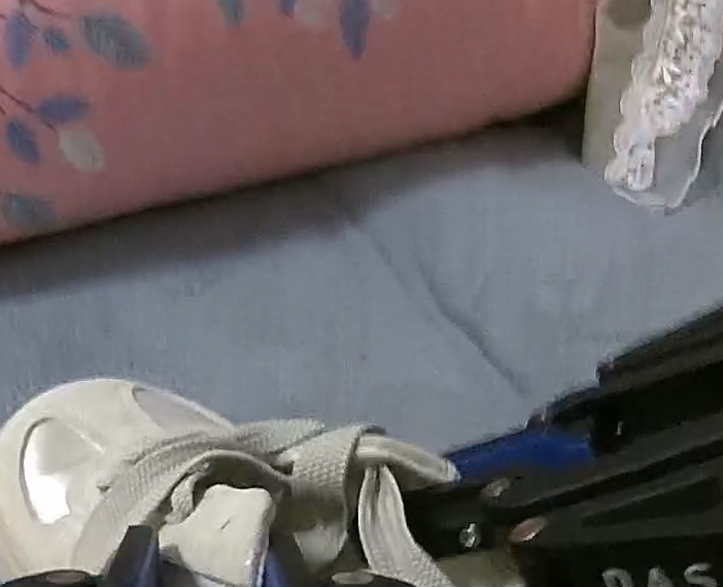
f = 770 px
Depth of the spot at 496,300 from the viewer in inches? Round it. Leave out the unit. 17
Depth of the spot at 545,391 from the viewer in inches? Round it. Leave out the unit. 15
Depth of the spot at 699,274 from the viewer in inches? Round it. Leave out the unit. 19
